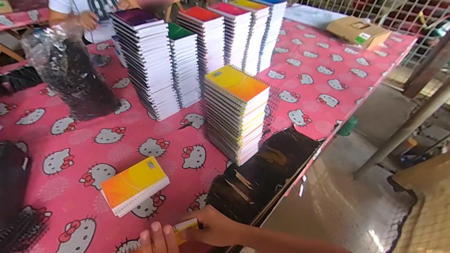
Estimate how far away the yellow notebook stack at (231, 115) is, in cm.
52.4
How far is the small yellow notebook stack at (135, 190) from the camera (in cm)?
47.4
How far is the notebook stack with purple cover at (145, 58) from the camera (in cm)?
60.7
